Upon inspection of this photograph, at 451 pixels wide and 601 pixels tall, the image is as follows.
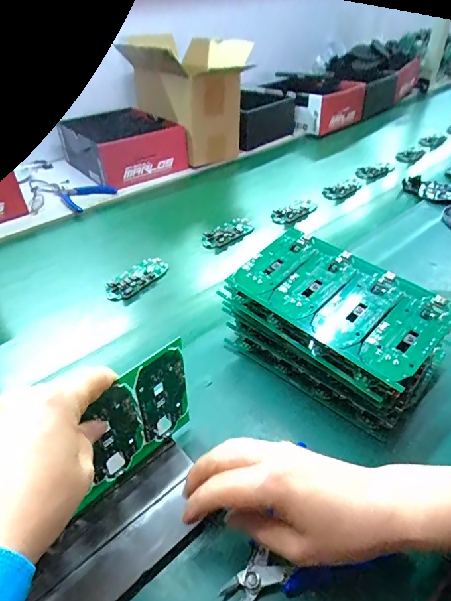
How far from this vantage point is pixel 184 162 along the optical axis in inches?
31.95

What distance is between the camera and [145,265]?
0.579 metres

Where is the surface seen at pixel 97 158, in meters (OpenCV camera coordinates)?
(-0.235, -0.261, 0.743)

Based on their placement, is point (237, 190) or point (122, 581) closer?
point (122, 581)

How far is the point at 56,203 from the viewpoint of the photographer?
0.722 metres

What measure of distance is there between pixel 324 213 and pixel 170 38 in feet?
2.532

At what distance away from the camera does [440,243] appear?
0.617 meters

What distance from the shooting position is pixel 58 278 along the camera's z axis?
75.2 centimetres

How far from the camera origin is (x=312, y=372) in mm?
396

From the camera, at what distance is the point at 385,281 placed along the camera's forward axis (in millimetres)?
386

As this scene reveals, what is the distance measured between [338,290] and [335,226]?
0.307 m

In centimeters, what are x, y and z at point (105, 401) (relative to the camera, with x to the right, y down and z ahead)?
(-8.3, 6.9, 27.7)

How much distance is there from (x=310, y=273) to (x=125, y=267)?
49.2 cm

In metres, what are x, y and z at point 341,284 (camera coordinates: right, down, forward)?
(0.111, -0.015, 0.385)

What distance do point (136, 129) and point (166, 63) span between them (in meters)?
0.133

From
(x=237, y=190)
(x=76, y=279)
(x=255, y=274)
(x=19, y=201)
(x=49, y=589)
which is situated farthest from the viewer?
(x=237, y=190)

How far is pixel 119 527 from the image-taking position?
30.2cm

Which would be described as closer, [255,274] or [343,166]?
[255,274]

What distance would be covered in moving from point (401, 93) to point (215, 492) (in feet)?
3.842

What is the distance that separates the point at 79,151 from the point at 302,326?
0.642 meters

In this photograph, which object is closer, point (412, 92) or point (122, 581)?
point (122, 581)

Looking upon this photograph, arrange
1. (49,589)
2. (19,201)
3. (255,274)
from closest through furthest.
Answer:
1. (49,589)
2. (255,274)
3. (19,201)

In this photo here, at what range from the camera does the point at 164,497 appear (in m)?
0.319
